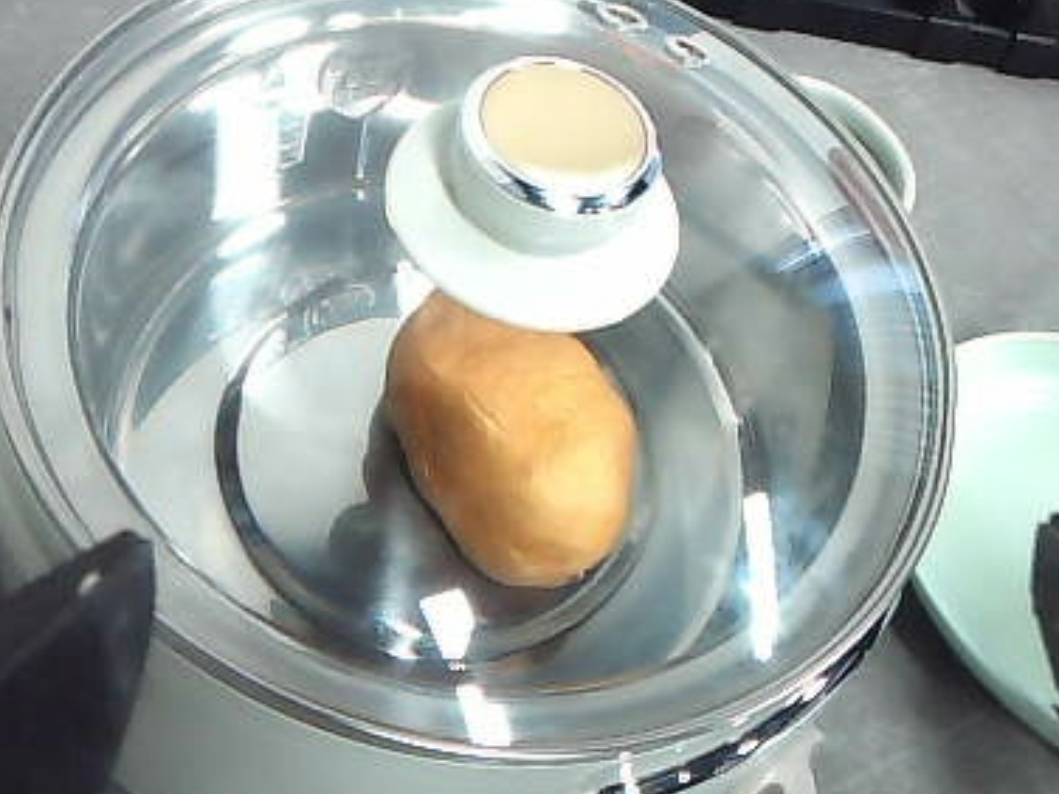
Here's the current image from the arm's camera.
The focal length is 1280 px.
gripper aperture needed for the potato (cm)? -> approximately 8.7 cm
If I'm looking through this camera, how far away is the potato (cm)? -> approximately 34.8 cm
